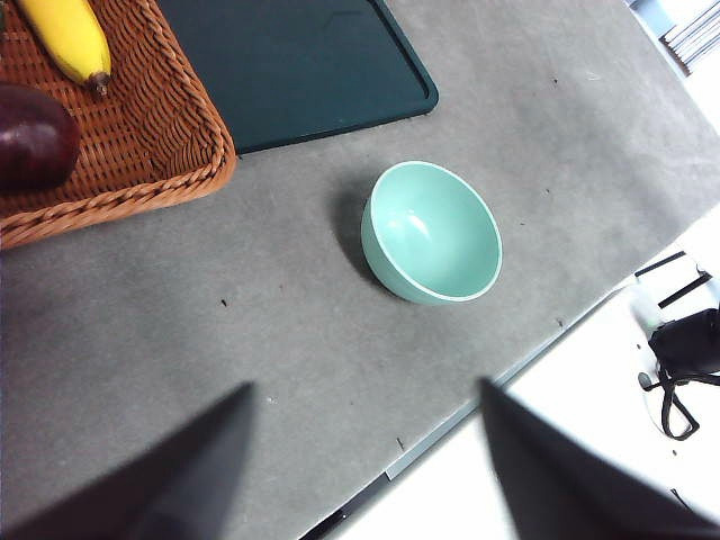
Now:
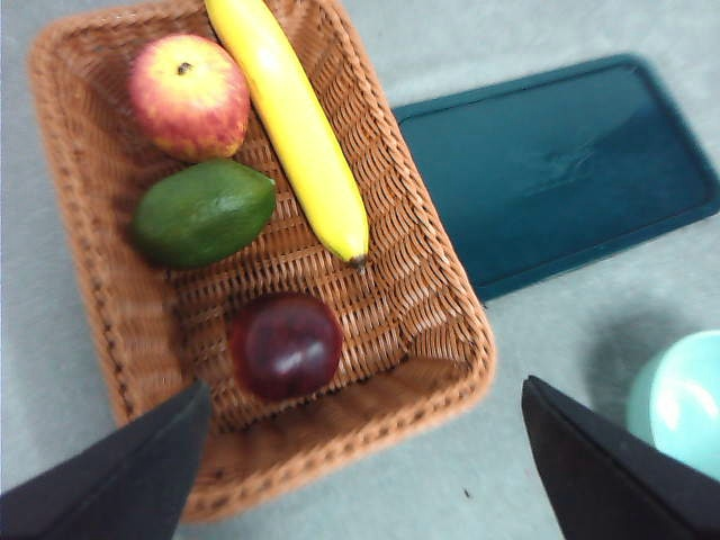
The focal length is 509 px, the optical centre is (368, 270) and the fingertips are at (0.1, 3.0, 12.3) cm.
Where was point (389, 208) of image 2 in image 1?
[133, 43]
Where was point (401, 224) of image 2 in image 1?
[144, 55]
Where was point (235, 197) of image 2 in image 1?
out of view
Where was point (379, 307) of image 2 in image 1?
[129, 142]
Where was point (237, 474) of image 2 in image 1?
out of view
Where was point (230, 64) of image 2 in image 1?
out of view
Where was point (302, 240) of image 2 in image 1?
[42, 75]
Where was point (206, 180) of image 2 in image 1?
out of view
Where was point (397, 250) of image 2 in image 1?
[143, 82]
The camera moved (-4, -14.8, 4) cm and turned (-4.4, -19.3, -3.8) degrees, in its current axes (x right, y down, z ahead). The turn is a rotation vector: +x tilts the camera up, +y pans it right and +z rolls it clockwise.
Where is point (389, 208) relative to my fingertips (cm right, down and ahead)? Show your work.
Match in image 1: (133, 43)
Lens distortion: small
Without the rotation = (133, 43) rotated by (4.4, 19.3, 3.8) degrees = (330, 7)
Shift in y = 7 - 208 = -201 px
Pixels from centre = 7 - 270 = -263 px
Depth = (focal length * move down - pixels from centre * move ahead) / shift = (509 * (-14.8) - (-263) * 4) / (-201) = (-7533.2 - (-1052)) / (-201) = -6481.2 / (-201) = 32.2 cm
Right of the camera = (x - centre x) * depth / focal length = (389 - 368) * 32.2 / 509 = 1.3 cm
Down from the camera = (y - centre y) * depth / focal length = (208 - 270) * 32.2 / 509 = -3.9 cm
Offset = (right, down, depth) - fingertips = (1.3, -3.9, 32.2) - (0.1, 3.0, 12.3) = (1.2, -6.9, 19.9) cm
Between the fingers? no
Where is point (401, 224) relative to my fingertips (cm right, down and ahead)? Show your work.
Match in image 1: (144, 55)
Lens distortion: small
Without the rotation = (144, 55) rotated by (4.4, 19.3, 3.8) degrees = (339, 18)
Shift in y = 18 - 224 = -206 px
Pixels from centre = 18 - 270 = -252 px
Depth = (focal length * move down - pixels from centre * move ahead) / shift = (509 * (-14.8) - (-252) * 4) / (-206) = (-7533.2 - (-1008)) / (-206) = -6525.2 / (-206) = 31.7 cm
Right of the camera = (x - centre x) * depth / focal length = (401 - 368) * 31.7 / 509 = 2.1 cm
Down from the camera = (y - centre y) * depth / focal length = (224 - 270) * 31.7 / 509 = -2.9 cm
Offset = (right, down, depth) - fingertips = (2.1, -2.9, 31.7) - (0.1, 3.0, 12.3) = (2.0, -5.9, 19.4) cm
Between the fingers? no
